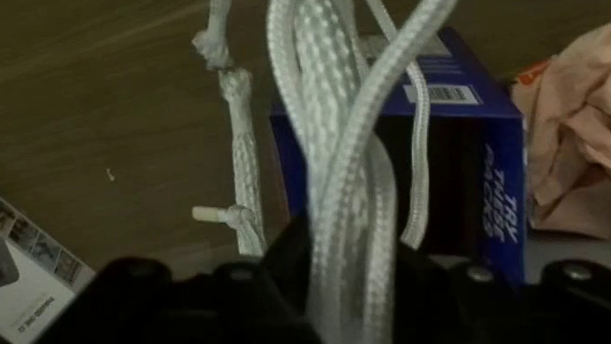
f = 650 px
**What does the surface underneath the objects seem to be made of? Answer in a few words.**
Dark wood

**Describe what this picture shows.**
White braided rope hangs close to the camera above a dark wooden surface, with a blue open box, a crumpled pinkish cloth or bag and a printed white item around it, and dark gripper parts along the bottom edge.

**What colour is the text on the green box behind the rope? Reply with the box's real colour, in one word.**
Blue

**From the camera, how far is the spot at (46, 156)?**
68.9 cm

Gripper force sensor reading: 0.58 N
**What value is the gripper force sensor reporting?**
The gripper force sensor reports 0.58 N.

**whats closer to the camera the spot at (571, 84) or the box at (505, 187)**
The box at (505, 187)

